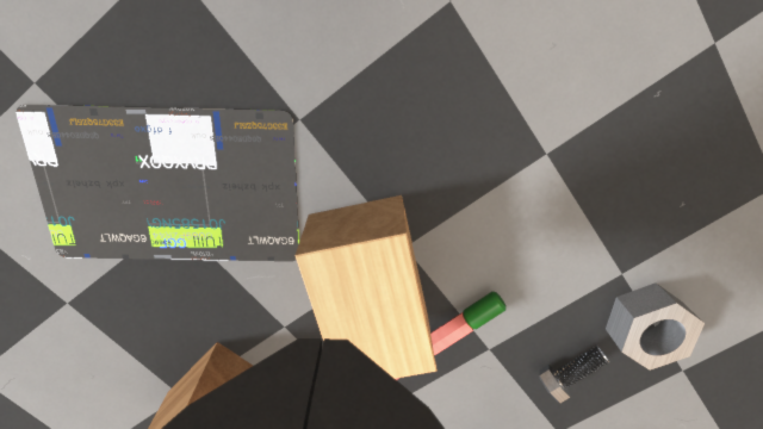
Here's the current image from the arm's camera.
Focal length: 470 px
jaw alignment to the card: 0.057 m left, 0.024 m up
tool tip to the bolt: 0.112 m
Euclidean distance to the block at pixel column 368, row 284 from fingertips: 0.030 m
